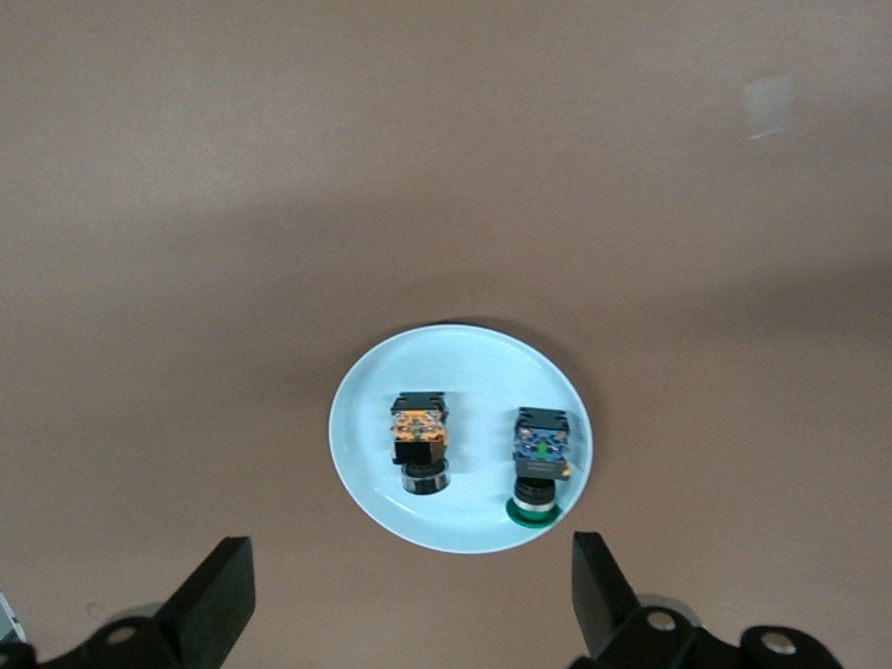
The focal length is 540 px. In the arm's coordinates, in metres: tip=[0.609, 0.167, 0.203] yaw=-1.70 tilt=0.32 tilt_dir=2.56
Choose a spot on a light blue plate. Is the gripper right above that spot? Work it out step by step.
Light blue plate: pixel (488, 372)
Where the gripper would land: (480, 315)
Error right in the picture ≈ 0.006 m
Error up in the picture ≈ -0.041 m
Picture right, in the arm's axes = (cos(yaw), sin(yaw)) = (cos(-1.70), sin(-1.70)) = (-0.129, -0.992)
Picture up, in the arm's axes = (-sin(yaw), cos(yaw)) = (0.992, -0.129)
Move = error right × picture right + error up × picture up = 0.006 × (-0.129, -0.992) + (-0.041) × (0.992, -0.129) = (-0.041, -0.001) m
Target = tip + move = (0.609, 0.167) + (-0.041, -0.001) = (0.568, 0.166) m
Length of the move = √((-0.041)² + (-0.001)²) = 0.041 m
Lined up (within 0.02 m)? 0.041 ≥ 0.02, so no
